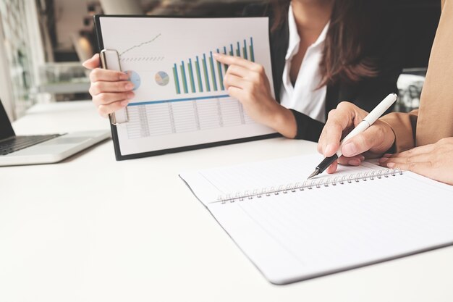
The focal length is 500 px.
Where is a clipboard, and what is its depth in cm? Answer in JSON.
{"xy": [179, 82], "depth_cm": 75.9}
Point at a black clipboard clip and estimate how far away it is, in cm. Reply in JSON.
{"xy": [113, 65], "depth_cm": 71.7}
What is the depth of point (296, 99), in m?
1.014
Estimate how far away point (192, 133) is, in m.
0.766
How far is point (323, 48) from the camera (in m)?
0.996
